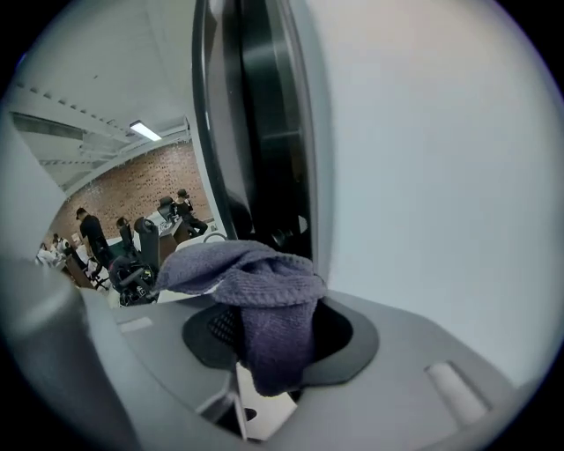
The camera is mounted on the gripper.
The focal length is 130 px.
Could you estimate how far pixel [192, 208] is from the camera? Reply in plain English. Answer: The distance between the lens and pixel [192, 208] is 2607 millimetres.
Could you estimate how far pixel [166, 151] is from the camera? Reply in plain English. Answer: The distance between the lens and pixel [166, 151] is 2571 millimetres.
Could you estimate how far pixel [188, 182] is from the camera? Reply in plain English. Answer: The distance between the lens and pixel [188, 182] is 3098 millimetres.
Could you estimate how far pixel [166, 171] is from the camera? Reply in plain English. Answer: The distance between the lens and pixel [166, 171] is 2739 millimetres.
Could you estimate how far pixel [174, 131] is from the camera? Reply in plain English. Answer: The distance between the lens and pixel [174, 131] is 2320 millimetres.
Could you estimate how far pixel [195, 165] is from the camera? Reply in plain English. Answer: The distance between the lens and pixel [195, 165] is 3041 millimetres.
